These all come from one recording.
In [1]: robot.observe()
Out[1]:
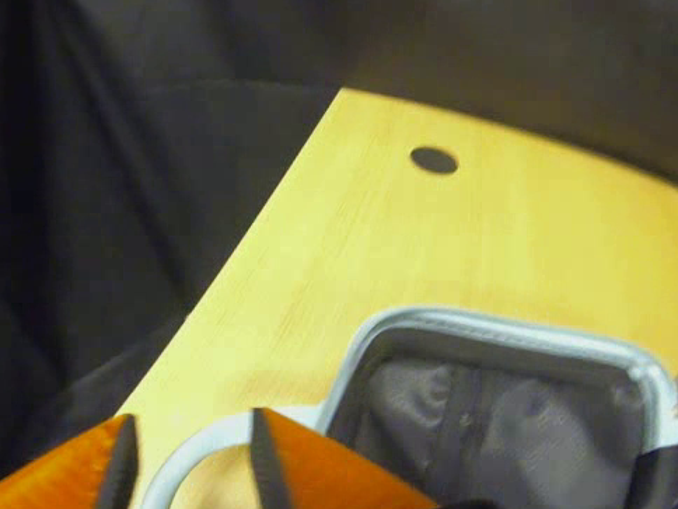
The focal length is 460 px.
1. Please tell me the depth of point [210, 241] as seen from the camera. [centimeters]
Maybe 67.3cm.
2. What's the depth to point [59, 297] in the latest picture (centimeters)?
It's 61.3cm away.
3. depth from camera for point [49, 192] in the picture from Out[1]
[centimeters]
53.5cm or so.
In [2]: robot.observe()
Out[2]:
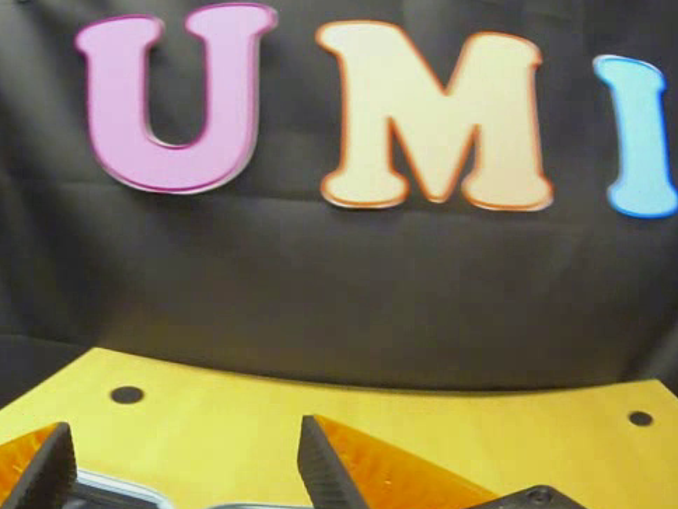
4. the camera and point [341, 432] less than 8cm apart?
No
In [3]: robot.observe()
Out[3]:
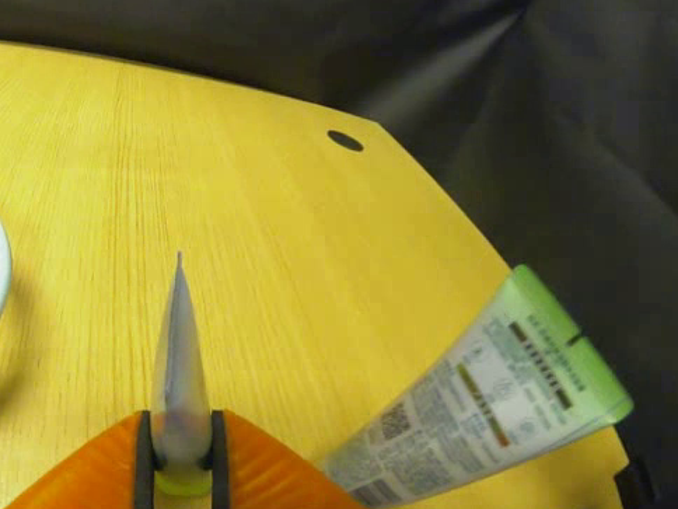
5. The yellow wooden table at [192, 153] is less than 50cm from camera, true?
Yes
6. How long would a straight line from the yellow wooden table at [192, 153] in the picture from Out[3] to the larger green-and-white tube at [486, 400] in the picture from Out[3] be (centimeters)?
About 34.6cm apart.
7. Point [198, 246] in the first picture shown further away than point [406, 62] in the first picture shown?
Yes
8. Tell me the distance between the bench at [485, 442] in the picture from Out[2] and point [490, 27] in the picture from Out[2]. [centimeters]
Looks like 66.9cm.
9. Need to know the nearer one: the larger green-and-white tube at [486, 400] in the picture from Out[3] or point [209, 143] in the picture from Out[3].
It looks like the larger green-and-white tube at [486, 400] in the picture from Out[3] is nearer.
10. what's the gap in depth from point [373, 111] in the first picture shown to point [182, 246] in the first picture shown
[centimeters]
About 23.6cm.
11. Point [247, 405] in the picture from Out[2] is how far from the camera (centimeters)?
Roughly 61.8cm from the viewpoint.
